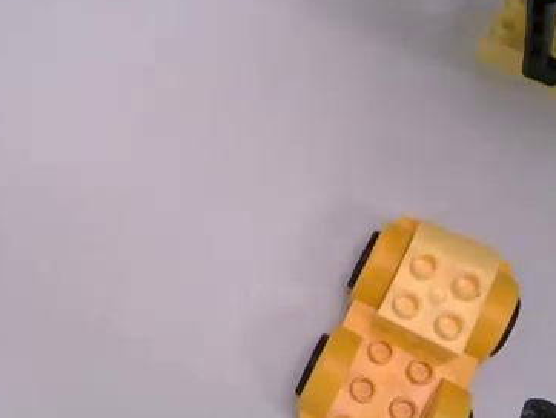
3D dist the spot at pixel x=95, y=285 to the spot at pixel x=117, y=281 (cm) = 1.0
3D dist the yellow block at pixel x=504, y=39 to the spot at pixel x=307, y=371 (cm) = 18.1
3D dist the spot at pixel x=386, y=208 to the spot at pixel x=203, y=40 (cm) = 12.7
3D dist the spot at pixel x=266, y=168 to the spot at pixel x=441, y=114 (cm) = 8.6
the yellow block at pixel x=504, y=39 distance from viewpoint (cm) = 29.4
the spot at pixel x=203, y=40 z distance from camera (cm) = 30.8
the spot at pixel x=266, y=168 distance from lens (cm) = 28.2
sensor-to-spot at pixel x=117, y=281 distance (cm) = 26.4
